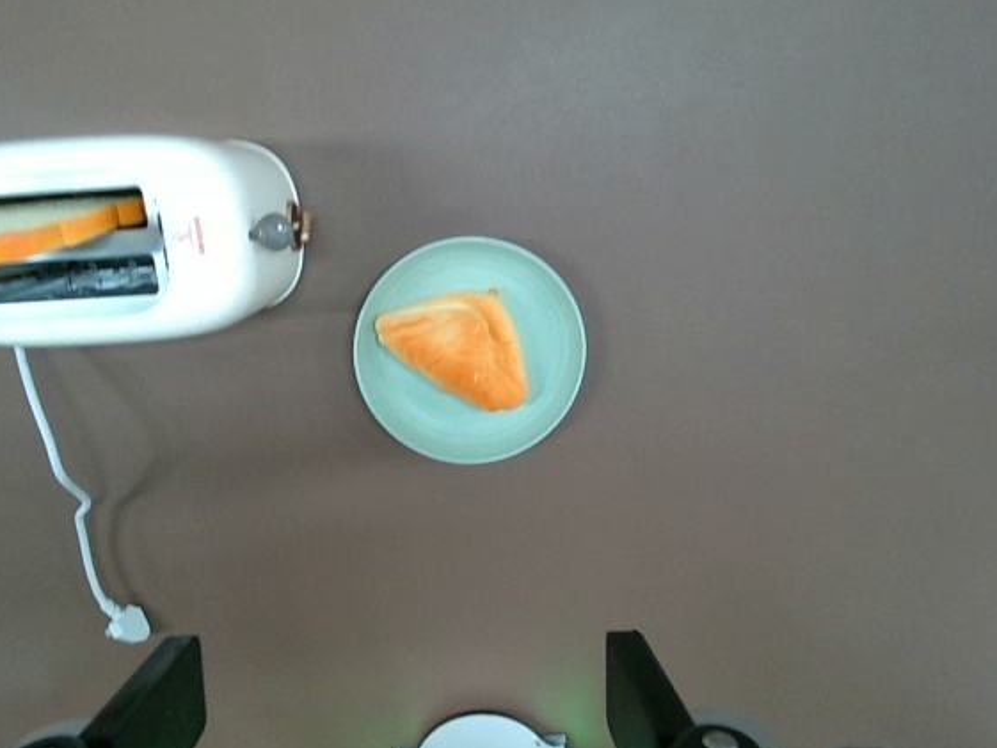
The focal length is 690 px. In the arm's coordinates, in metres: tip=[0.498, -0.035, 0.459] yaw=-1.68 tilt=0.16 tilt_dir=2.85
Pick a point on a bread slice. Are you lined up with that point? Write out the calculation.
Bread slice: at (455, 338)
Spot straight below the gripper: (457, 312)
Gap right in the picture ~ -0.001 m
Gap up in the picture ~ -0.020 m
Picture right, in the arm's axes = (cos(yaw), sin(yaw)) = (cos(-1.68), sin(-1.68)) = (-0.109, -0.994)
Picture up, in the arm's axes = (-sin(yaw), cos(yaw)) = (0.994, -0.109)
Move = gap right * picture right + gap up * picture up = -0.001 * (-0.109, -0.994) + (-0.020) * (0.994, -0.109) = (-0.020, 0.003) m
Goal = tip + move = (0.498, -0.035) + (-0.020, 0.003) = (0.478, -0.032) m
Distance to move = sqrt((-0.020)**2 + 0.003**2) = 0.02022 m
Lined up (within 0.02 m)? 0.02022 >= 0.02, so no
